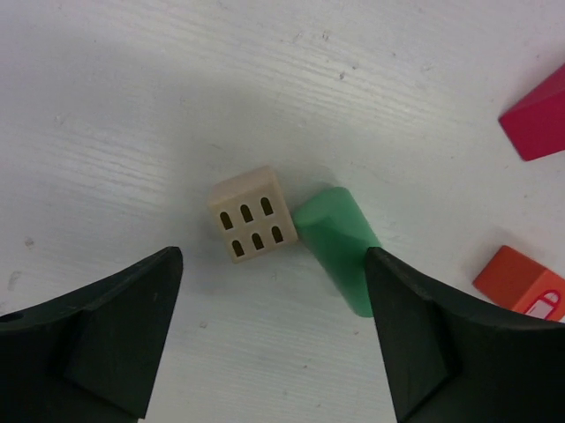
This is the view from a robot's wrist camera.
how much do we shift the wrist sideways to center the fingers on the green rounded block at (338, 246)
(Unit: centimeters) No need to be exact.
right: 3
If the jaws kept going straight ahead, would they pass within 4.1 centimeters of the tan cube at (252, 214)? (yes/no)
yes
